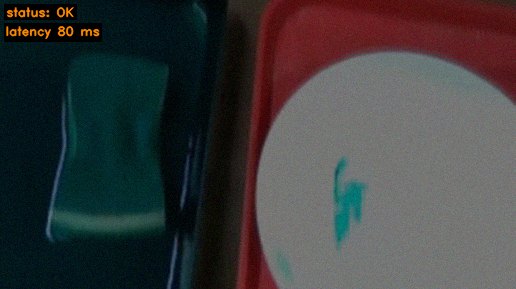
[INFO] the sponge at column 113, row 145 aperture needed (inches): 1.9
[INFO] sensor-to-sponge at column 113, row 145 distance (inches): 13.2
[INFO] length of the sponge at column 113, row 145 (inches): 3.8
